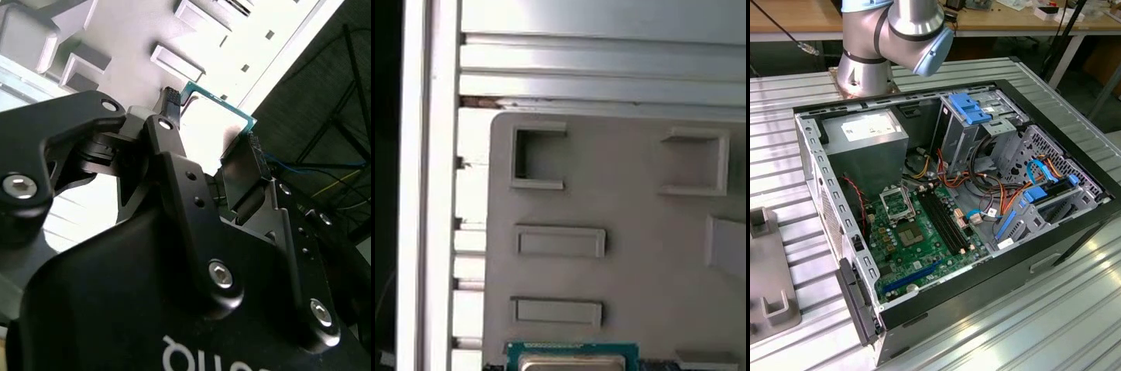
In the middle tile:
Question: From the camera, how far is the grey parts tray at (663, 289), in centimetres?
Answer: I'd estimate 35.5 centimetres.

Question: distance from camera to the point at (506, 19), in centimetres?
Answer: Approximately 36.1 centimetres.

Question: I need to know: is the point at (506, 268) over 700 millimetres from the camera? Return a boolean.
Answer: False

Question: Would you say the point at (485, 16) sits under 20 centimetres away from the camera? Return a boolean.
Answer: False

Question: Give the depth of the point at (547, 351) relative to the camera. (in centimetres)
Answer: Roughly 15.5 centimetres from the viewpoint.

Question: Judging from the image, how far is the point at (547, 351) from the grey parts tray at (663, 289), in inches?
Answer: Around 8.4 inches, point to point.

